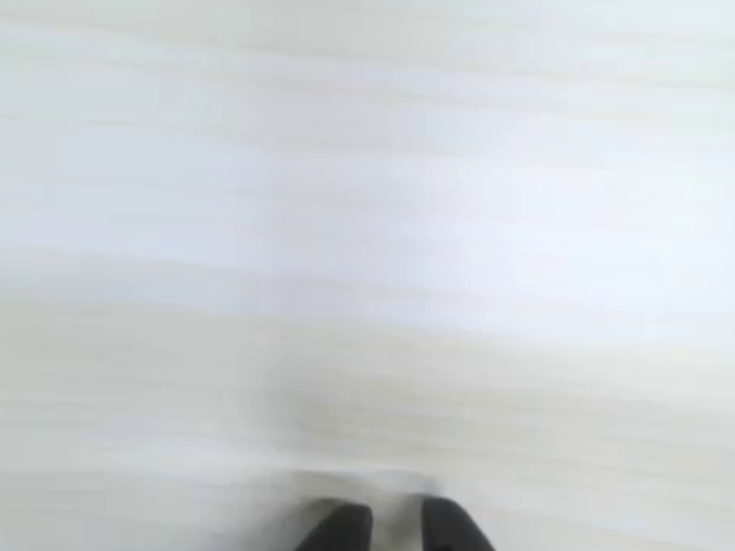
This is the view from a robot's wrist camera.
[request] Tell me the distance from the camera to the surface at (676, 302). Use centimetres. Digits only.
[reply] 13.3
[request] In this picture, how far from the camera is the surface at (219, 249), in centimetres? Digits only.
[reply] 12.3
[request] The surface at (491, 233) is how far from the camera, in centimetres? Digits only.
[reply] 13.0
